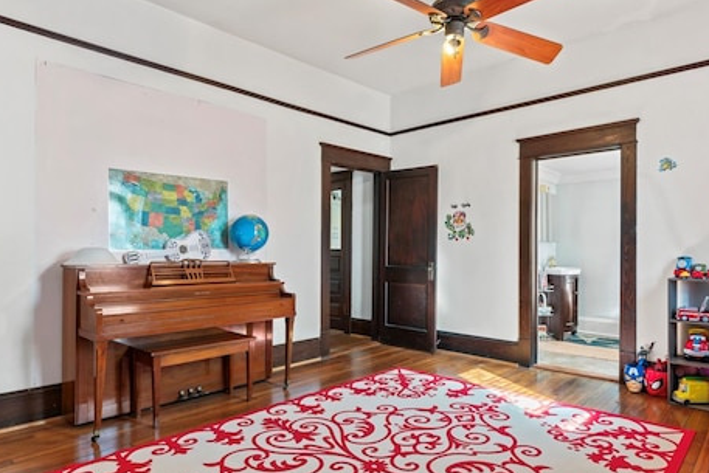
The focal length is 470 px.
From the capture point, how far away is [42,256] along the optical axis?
11.8 feet

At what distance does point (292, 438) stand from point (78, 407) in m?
1.55

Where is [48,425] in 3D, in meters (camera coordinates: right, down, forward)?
(-2.09, 1.31, 3.46)

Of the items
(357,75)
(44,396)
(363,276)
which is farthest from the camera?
(363,276)

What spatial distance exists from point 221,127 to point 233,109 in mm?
245

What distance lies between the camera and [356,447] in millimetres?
2851

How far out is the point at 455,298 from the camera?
5.45 meters

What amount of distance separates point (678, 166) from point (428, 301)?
294 centimetres

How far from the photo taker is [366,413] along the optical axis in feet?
11.3

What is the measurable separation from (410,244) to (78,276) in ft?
11.6

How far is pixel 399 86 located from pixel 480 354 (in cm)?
338

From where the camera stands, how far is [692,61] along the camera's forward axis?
3.69 meters

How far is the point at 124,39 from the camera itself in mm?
4013

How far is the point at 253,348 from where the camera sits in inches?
169

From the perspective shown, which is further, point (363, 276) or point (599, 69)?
point (363, 276)

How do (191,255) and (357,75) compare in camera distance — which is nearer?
(191,255)

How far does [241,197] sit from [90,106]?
139 cm

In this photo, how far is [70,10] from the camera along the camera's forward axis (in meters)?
3.76

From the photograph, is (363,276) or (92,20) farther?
(363,276)

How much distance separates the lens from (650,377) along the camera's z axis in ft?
12.2

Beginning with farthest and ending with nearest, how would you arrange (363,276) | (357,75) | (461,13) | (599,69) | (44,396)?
1. (363,276)
2. (357,75)
3. (599,69)
4. (44,396)
5. (461,13)

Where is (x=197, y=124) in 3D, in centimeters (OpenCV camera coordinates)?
(-139, -100, 441)

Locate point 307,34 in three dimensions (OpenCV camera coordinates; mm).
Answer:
(-420, -1905, 4537)
